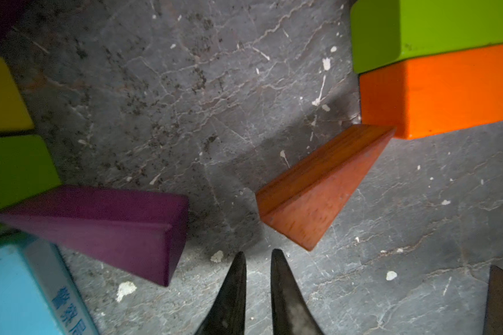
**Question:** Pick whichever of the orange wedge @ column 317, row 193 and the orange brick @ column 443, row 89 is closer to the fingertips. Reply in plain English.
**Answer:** Of the orange brick @ column 443, row 89 and the orange wedge @ column 317, row 193, the fingertips are closer to the orange wedge.

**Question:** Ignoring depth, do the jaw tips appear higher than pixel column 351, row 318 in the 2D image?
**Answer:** Yes.

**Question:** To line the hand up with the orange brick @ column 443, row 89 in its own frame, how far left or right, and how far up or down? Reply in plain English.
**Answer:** Aligning the claw with the orange brick @ column 443, row 89 in the tool frame takes 7.3 cm to the right and 7.6 cm up.

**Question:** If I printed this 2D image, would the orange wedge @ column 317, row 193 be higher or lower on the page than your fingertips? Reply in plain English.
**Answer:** In the 2D image, the orange wedge @ column 317, row 193 appears higher than the fingertips.

